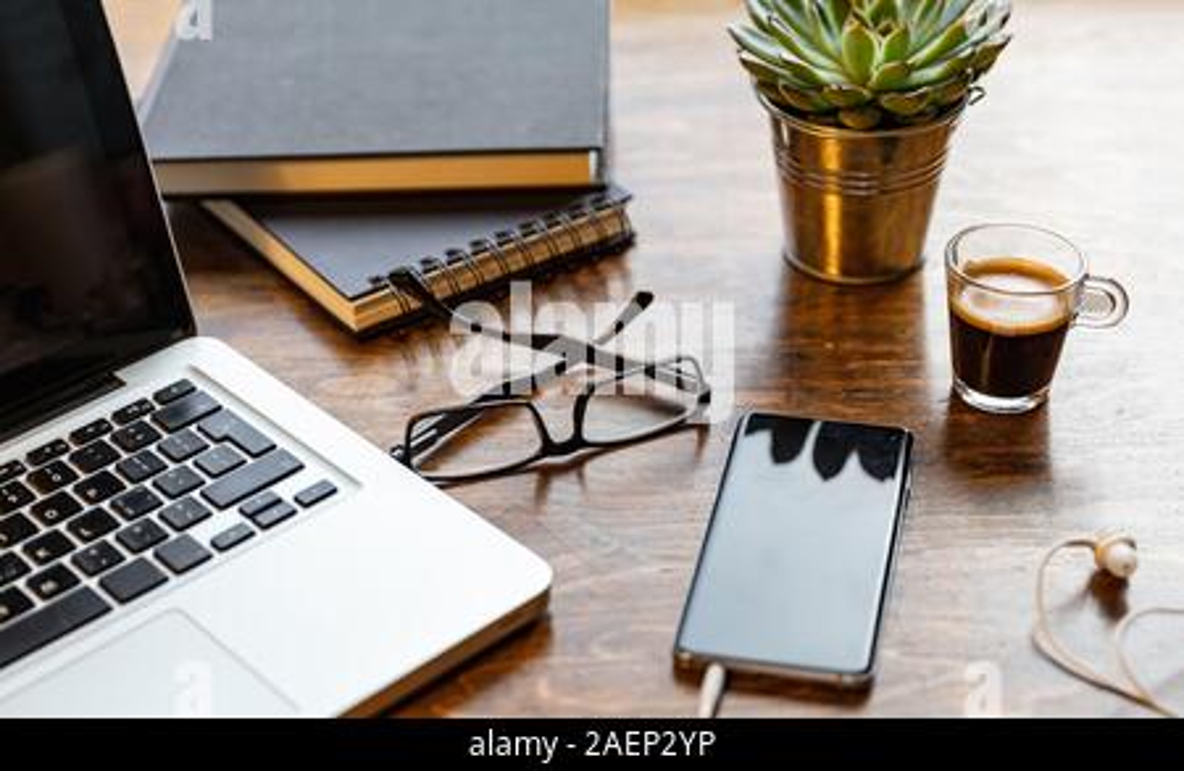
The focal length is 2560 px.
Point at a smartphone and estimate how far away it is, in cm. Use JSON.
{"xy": [798, 551], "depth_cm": 99.7}
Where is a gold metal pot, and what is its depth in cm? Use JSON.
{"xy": [859, 196], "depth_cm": 111.0}
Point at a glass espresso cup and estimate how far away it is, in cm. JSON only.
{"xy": [1019, 311], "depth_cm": 105.4}
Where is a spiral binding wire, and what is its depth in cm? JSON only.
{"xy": [519, 246], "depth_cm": 114.8}
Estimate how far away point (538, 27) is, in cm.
124.5
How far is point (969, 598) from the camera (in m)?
0.991
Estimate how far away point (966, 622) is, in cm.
98.2
